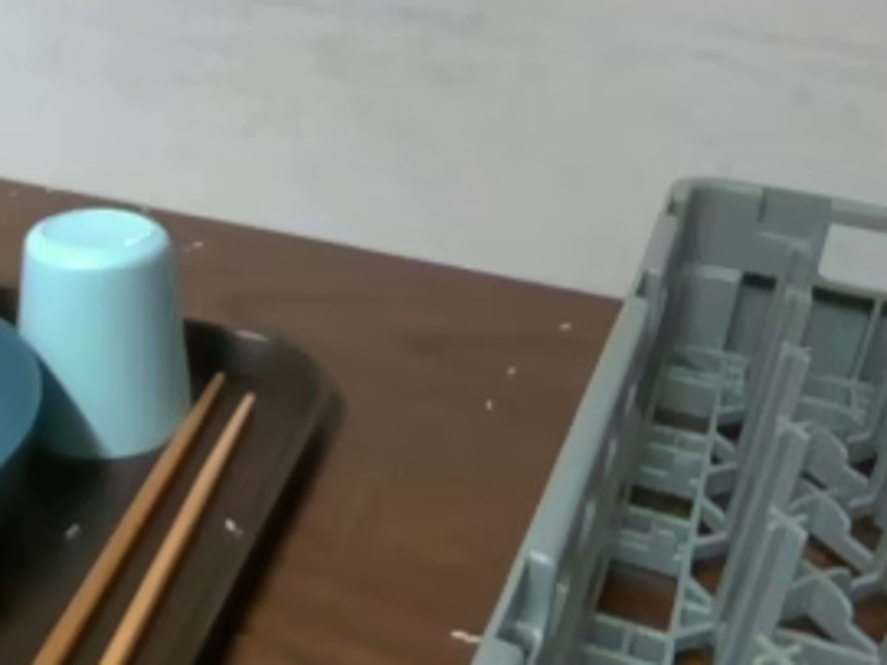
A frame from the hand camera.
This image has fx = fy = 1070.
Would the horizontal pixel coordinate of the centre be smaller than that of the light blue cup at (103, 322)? no
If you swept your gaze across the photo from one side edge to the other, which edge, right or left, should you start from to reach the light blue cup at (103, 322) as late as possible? right
